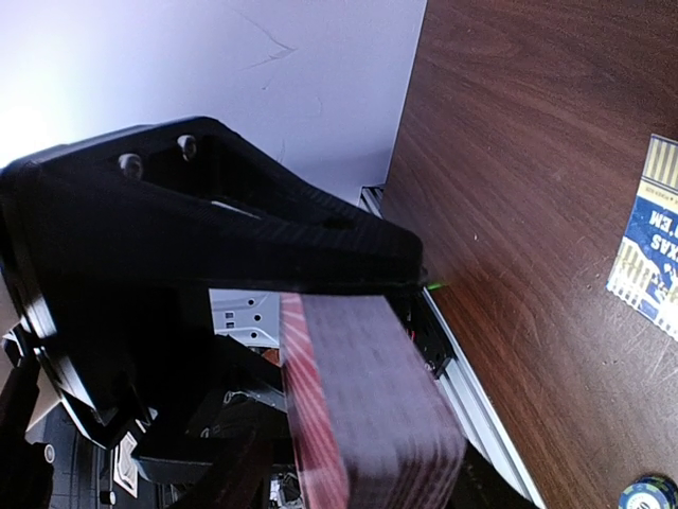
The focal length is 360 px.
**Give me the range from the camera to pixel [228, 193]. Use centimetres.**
From the viewpoint of this photo, pixel [228, 193] is 9.5 centimetres away.

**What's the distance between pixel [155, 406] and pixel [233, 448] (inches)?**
Pixel [233, 448] lies at a distance from pixel [155, 406] of about 2.0 inches.

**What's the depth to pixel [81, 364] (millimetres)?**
The camera is separated from pixel [81, 364] by 71 millimetres.

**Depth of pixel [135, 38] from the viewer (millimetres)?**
From the lens, pixel [135, 38] is about 341 millimetres away.

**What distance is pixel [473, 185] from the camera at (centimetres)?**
The depth of pixel [473, 185] is 31.6 centimetres.

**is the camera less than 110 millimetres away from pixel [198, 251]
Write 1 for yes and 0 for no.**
1

